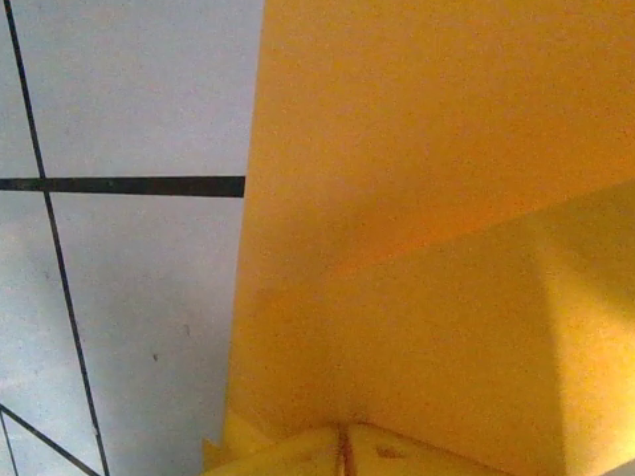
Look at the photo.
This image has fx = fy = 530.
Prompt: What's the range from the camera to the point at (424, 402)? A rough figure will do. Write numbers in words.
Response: Seventy-six millimetres

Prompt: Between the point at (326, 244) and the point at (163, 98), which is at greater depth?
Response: The point at (163, 98)

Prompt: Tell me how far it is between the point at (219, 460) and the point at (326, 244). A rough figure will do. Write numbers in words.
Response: Sixty-eight millimetres

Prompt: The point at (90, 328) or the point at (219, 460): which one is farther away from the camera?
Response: The point at (90, 328)

